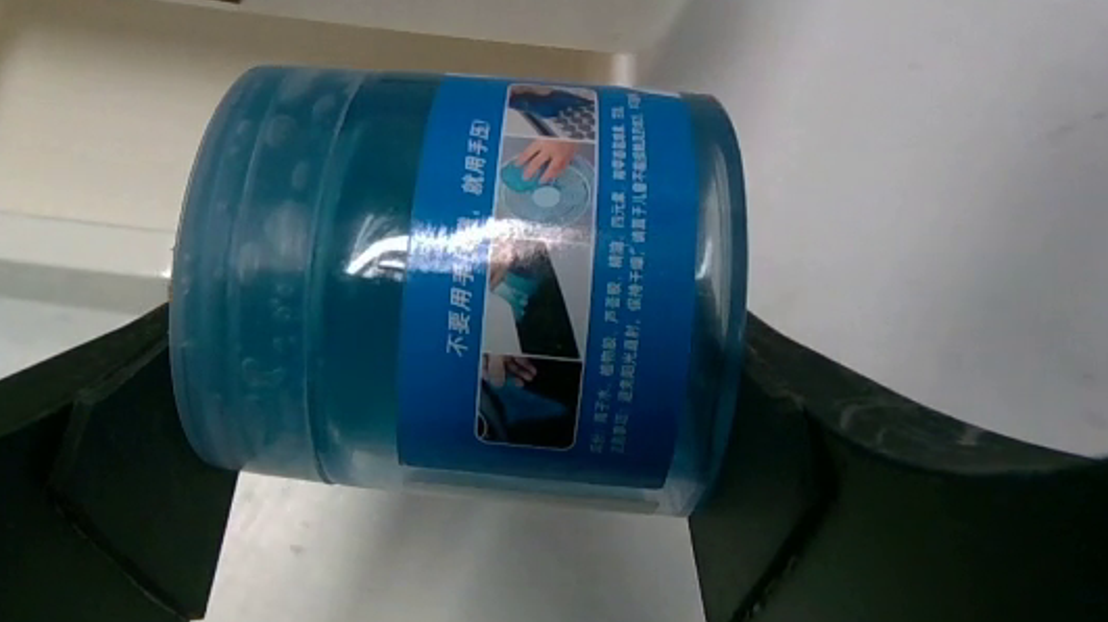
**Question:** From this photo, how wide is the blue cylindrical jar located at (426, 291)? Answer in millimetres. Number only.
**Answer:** 68

